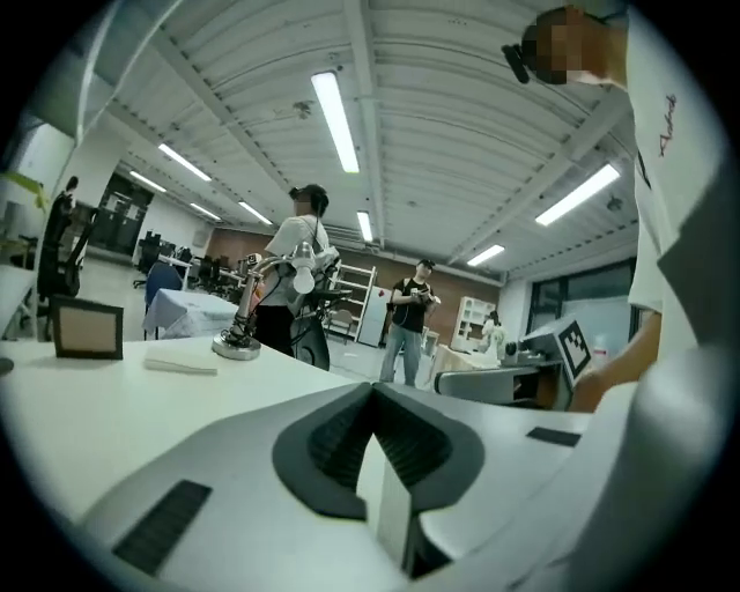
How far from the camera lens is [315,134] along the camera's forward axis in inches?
69.14

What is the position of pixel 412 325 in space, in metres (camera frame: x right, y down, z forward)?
(0.521, 0.396, 2.026)

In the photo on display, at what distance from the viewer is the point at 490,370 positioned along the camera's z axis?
0.136 m

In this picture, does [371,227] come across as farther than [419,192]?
Yes

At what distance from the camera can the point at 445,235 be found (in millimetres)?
3567

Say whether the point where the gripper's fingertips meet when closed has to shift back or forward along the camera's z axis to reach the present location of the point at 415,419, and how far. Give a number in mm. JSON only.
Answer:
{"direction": "back", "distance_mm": 47}

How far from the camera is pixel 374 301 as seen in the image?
439.1 centimetres

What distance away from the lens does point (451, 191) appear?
2243mm

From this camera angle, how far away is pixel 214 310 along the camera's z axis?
3.476 ft

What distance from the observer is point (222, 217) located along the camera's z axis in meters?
4.129

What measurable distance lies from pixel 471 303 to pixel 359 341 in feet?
10.503

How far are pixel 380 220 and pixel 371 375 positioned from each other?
2837 millimetres

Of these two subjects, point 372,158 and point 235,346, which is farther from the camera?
point 372,158

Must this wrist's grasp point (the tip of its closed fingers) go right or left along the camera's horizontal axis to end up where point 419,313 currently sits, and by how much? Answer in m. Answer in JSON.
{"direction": "right", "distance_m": 0.597}

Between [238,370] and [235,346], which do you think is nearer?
[238,370]

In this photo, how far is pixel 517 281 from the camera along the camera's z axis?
12.806ft

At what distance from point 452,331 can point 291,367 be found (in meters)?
4.644

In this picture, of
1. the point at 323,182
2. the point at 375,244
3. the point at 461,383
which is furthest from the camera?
the point at 375,244

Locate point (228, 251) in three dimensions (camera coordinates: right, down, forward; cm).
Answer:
(-434.8, -127.2, 449.9)

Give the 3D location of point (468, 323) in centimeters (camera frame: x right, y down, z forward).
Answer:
(274.4, 84.5, 435.6)

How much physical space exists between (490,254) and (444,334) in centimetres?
234.7

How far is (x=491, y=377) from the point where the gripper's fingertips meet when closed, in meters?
0.110

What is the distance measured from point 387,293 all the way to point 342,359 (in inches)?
83.50

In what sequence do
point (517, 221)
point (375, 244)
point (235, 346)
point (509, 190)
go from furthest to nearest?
point (375, 244), point (517, 221), point (509, 190), point (235, 346)

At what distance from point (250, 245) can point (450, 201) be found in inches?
204.79

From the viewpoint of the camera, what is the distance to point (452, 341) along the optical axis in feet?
14.284

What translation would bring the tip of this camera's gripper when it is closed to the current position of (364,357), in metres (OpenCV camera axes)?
(-0.079, 1.205, 3.113)
